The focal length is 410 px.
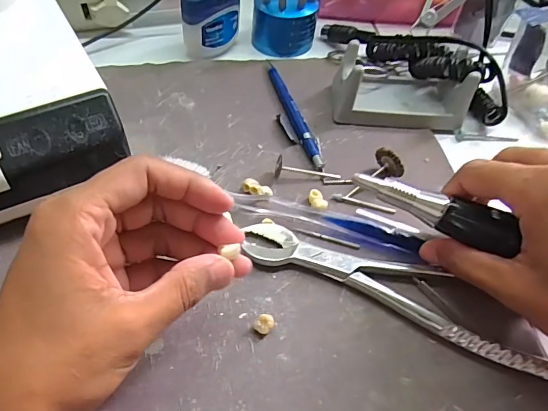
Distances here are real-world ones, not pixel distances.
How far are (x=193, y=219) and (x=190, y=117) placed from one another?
0.165m

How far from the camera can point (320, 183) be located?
0.986 feet

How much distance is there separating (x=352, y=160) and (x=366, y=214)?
0.059 meters

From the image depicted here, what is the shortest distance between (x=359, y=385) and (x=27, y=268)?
0.552 ft

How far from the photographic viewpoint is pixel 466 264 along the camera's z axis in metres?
0.229

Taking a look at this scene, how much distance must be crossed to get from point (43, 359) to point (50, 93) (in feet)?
0.539

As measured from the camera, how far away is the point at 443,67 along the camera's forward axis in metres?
0.349

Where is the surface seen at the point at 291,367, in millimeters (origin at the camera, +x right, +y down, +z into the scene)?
(9, 86, 210)

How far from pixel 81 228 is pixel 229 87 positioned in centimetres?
24.4

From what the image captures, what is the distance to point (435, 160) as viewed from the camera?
328mm

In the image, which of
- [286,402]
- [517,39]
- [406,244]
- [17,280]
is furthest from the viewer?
[517,39]

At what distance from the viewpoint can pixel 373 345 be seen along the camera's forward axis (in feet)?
0.735

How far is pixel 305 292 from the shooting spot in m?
0.241

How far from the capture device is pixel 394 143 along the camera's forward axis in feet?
1.114

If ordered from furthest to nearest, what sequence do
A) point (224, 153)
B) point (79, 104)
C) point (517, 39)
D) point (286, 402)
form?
point (517, 39)
point (224, 153)
point (79, 104)
point (286, 402)

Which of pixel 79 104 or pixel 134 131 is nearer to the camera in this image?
pixel 79 104

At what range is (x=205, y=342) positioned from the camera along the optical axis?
212mm

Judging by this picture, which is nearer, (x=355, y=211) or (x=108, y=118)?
(x=108, y=118)

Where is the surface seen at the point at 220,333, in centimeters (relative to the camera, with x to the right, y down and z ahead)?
(-3.0, 7.1, 21.7)

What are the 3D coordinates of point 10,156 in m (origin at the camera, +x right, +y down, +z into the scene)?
(-0.147, -0.028, 0.213)

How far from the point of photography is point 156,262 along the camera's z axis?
199mm

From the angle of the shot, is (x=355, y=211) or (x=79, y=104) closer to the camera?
(x=79, y=104)

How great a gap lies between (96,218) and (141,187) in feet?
0.078
